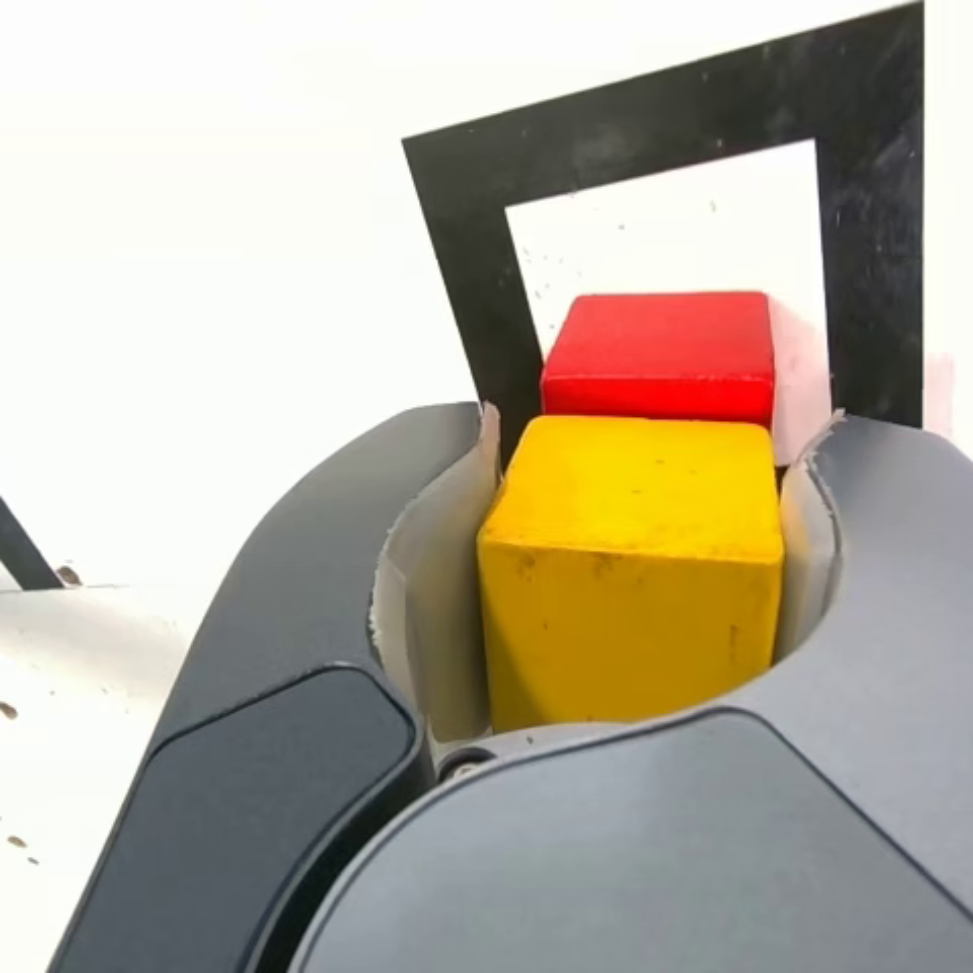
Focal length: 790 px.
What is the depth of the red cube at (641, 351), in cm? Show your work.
Real size ≈ 3.9 cm
Endpoints: (554, 346), (772, 360)
Size in the image = sqrt((772 - 554)^2 + (360 - 346)^2) = 218 px
Depth = focal length * real size / size in the image = 790 * 3.9 / 218 = 14.1 cm
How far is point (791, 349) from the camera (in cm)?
16.8
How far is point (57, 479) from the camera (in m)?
0.243
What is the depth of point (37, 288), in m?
0.205
